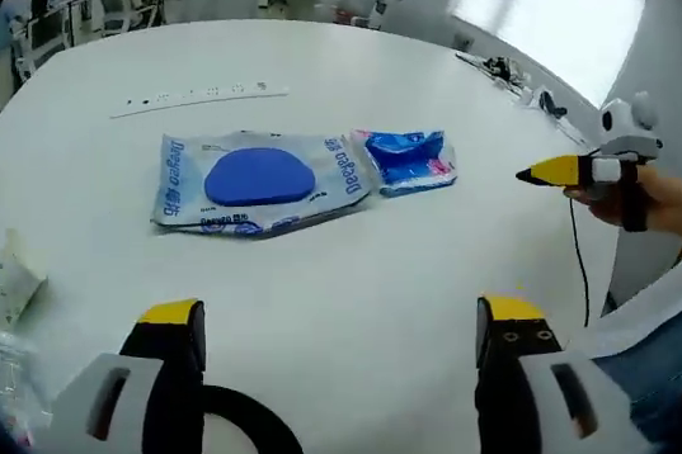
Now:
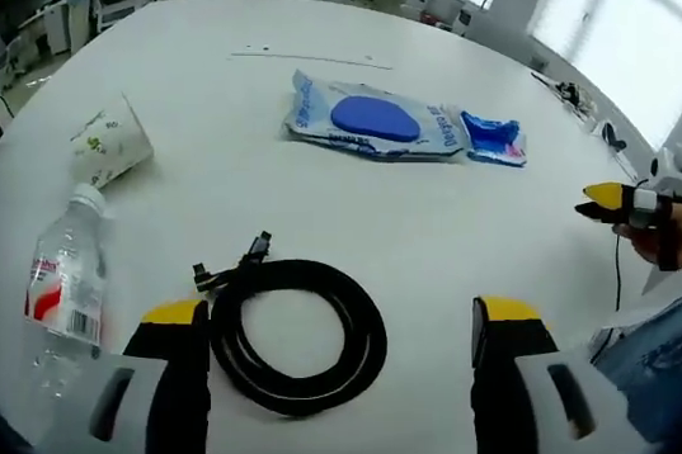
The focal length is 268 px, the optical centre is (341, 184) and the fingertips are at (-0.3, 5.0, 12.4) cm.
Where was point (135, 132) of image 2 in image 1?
[18, 271]
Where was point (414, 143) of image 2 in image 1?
[307, 201]
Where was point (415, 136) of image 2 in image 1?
[309, 190]
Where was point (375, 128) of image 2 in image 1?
[256, 195]
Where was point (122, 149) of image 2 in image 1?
[15, 288]
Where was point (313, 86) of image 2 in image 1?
[184, 152]
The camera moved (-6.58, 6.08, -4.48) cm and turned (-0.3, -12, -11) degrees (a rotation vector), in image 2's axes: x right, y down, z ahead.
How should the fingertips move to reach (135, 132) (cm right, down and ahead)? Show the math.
Match in image 1: (18, 271)
Lens distortion: too large to triangulate
Depth ≈ 16.7 cm
Right of the camera ≈ -16.7 cm
Down from the camera ≈ -4.2 cm
From the fingertips = (right, down, depth) − fingertips = (-16.7, -4.2, 16.7) − (-0.3, 5.0, 12.4) = (-16.4, -9.2, 4.3) cm
Between the fingers? no
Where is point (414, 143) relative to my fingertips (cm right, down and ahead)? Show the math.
Match in image 1: (307, 201)
Lens distortion: small
Without the rotation = (307, 201) rotated by (0.3, 12, 11) degrees = (361, 198)
Disparity in y = 198 − 143 = 55 px
Pixels from centre = 198 − 184 = 14 px
Depth = (focal length × move down − pixels from centre × move ahead) ÷ disparity = (268 × 6.08 − 14 × (-4.48)) ÷ 55 = (1629.44 − (-62.72)) ÷ 55 = 1692.16 ÷ 55 = 30.8 cm
Right of the camera ≈ 8.7 cm
Down from the camera ≈ -4.8 cm
From the fingertips = (right, down, depth) − fingertips = (8.7, -4.8, 30.8) − (-0.3, 5.0, 12.4) = (9.0, -9.8, 18.4) cm
Between the fingers? no
